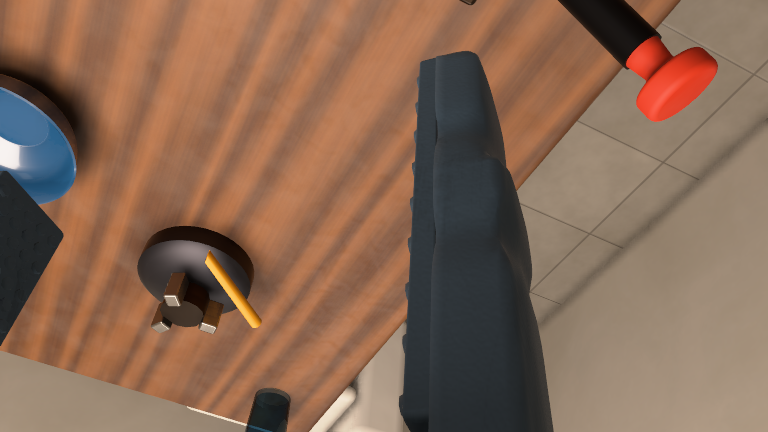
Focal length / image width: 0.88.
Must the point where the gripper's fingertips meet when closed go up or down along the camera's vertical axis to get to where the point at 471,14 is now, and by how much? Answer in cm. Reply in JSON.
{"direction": "up", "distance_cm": 17.0}

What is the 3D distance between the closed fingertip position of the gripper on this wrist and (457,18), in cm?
54.4

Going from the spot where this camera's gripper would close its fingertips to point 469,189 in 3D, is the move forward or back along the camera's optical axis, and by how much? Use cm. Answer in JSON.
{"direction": "back", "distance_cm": 4.0}

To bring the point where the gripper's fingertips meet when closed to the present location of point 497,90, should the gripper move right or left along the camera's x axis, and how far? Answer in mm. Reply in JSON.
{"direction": "right", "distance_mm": 108}

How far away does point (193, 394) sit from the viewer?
115.0 centimetres

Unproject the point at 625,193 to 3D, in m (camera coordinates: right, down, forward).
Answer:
(0.658, -0.061, 1.846)

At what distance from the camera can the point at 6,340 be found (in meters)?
1.08

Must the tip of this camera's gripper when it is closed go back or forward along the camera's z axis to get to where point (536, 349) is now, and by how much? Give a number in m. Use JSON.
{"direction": "back", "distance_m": 0.052}

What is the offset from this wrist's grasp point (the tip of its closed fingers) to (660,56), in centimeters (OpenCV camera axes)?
(13.9, -6.4, 23.0)

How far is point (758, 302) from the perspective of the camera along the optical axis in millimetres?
1473

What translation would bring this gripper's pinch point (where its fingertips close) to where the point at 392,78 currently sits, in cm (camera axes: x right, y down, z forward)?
(-0.1, -12.0, 56.4)

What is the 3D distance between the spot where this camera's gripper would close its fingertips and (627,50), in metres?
0.28

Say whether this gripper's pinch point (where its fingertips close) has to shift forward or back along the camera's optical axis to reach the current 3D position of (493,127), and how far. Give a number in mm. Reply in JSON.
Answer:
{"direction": "back", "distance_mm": 20}

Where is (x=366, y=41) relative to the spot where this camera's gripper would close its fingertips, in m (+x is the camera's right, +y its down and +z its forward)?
(-0.027, -0.151, 0.537)

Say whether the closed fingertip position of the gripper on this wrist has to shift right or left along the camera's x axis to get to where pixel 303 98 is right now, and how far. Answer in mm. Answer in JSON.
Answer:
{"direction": "left", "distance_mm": 95}

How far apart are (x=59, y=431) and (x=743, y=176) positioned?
2033mm

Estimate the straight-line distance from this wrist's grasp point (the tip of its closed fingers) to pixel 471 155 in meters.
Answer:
0.04

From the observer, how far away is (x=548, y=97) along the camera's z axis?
70.2cm

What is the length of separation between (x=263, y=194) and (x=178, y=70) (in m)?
0.18

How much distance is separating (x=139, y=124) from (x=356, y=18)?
28.4 cm
